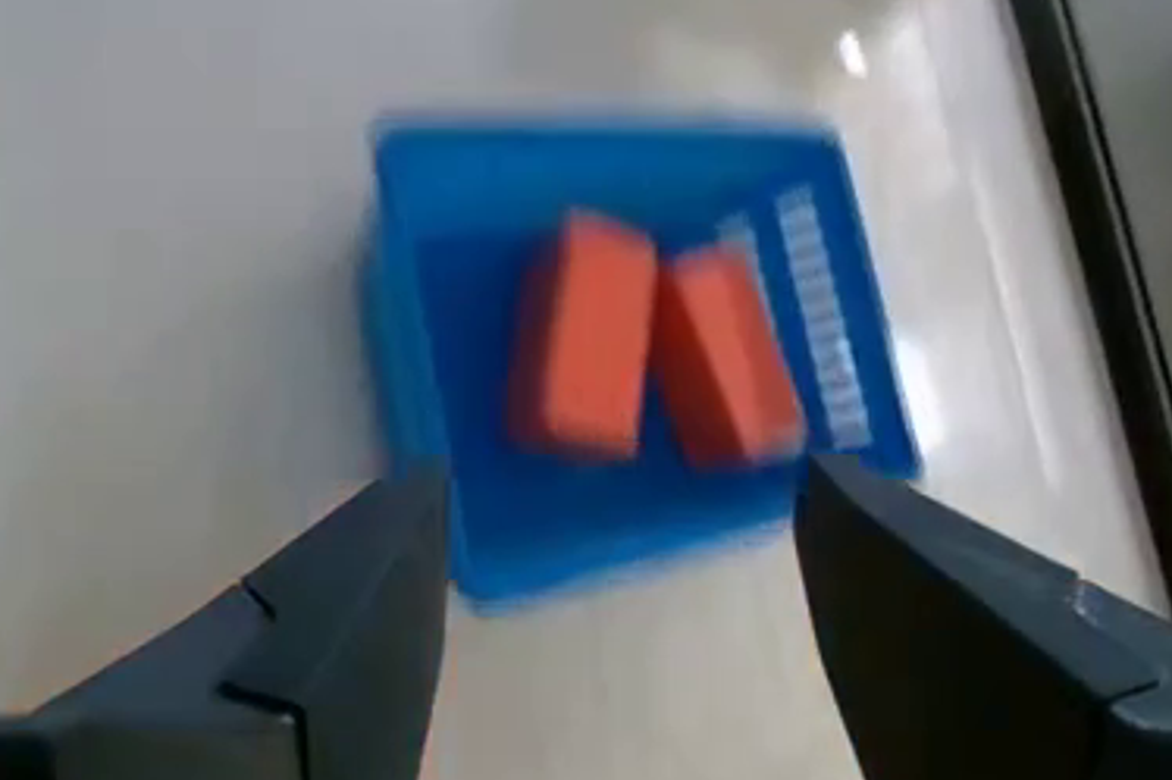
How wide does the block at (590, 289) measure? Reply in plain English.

The breadth of the block at (590, 289) is about 0.036 metres.

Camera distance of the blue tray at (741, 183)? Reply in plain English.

The blue tray at (741, 183) is at a depth of 0.316 metres.

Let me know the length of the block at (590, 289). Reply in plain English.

The length of the block at (590, 289) is about 0.067 metres.

